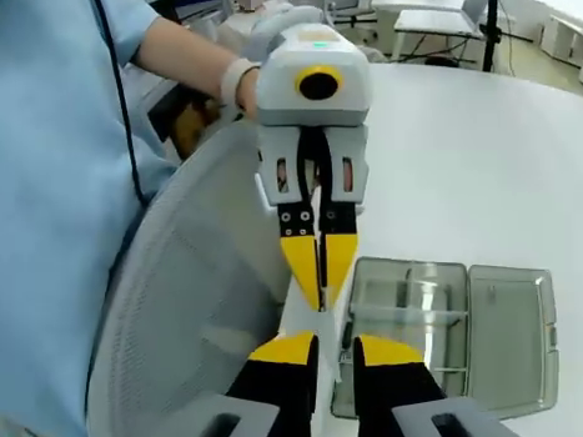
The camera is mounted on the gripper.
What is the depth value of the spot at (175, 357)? 24.2 cm
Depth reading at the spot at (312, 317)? 28.2 cm
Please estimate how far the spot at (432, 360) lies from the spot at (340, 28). 415.5 cm
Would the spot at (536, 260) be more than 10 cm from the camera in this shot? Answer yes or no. yes
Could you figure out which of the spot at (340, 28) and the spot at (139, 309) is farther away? the spot at (340, 28)
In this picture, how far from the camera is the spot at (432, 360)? 21.3 cm
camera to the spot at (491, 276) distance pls 21.4 cm
